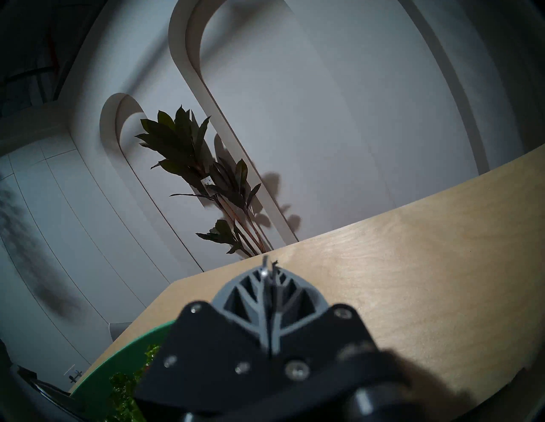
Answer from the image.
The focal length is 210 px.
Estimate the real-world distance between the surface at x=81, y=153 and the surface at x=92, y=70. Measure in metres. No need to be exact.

0.96 m

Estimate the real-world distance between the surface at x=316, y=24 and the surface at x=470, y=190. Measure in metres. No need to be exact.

1.18 m

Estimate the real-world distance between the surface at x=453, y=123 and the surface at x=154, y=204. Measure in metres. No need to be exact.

2.58 m

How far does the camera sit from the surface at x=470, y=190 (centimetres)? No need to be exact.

23 cm

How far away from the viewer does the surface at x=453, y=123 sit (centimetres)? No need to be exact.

89 cm

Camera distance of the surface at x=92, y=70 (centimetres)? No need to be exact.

154 cm

